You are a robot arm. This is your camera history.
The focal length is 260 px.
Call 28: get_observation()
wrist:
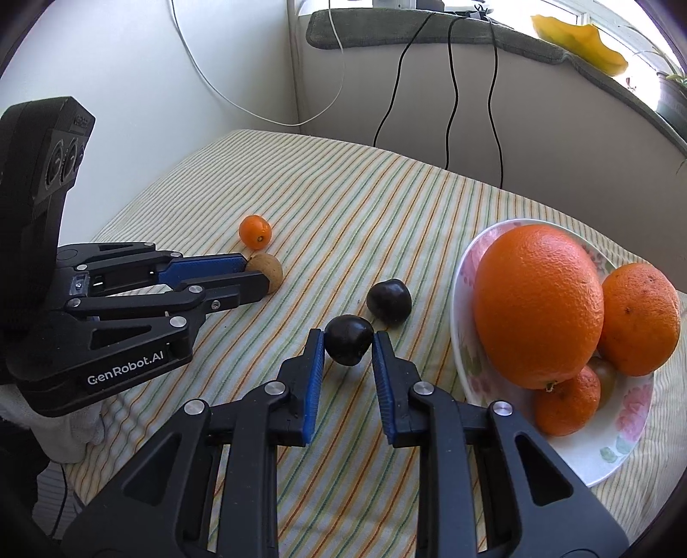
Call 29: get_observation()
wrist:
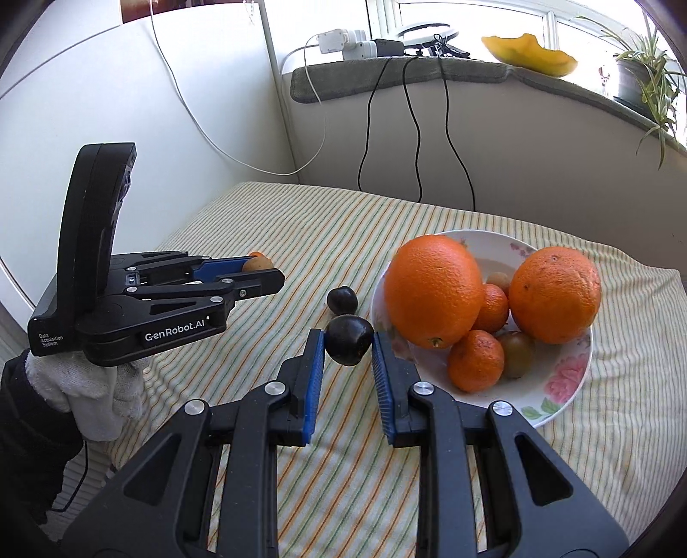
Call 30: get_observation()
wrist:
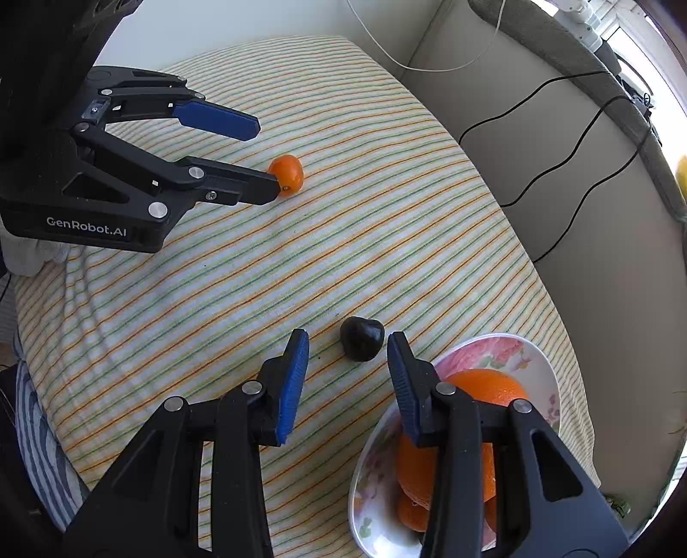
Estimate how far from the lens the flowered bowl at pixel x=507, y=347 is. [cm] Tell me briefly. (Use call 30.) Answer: Close to 13.8 cm.
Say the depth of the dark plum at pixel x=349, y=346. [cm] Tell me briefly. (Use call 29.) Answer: About 11.1 cm from the camera.
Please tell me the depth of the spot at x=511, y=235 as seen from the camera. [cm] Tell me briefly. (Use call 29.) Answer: It's about 25.4 cm away.
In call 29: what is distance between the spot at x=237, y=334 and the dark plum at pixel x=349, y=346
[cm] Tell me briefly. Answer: The distance is about 13.9 cm.
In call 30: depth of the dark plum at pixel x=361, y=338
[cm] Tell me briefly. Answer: It's roughly 13.1 cm from the lens.
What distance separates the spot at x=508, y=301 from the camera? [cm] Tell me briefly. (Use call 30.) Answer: Looks like 18.3 cm.
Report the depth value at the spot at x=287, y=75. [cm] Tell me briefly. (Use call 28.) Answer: It's roughly 38.9 cm from the lens.
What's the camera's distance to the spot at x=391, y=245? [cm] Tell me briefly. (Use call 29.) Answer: Close to 27.2 cm.
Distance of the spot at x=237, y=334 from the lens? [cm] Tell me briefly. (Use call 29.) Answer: 21.0 cm.
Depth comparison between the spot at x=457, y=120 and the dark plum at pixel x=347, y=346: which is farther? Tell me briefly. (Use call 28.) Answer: the spot at x=457, y=120
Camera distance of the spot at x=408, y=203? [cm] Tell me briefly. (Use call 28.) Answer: I'd say 21.1 cm.
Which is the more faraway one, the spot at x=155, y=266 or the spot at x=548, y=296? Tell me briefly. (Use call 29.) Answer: I'd go with the spot at x=155, y=266.
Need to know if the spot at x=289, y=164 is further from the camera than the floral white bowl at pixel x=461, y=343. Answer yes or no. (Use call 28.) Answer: Yes
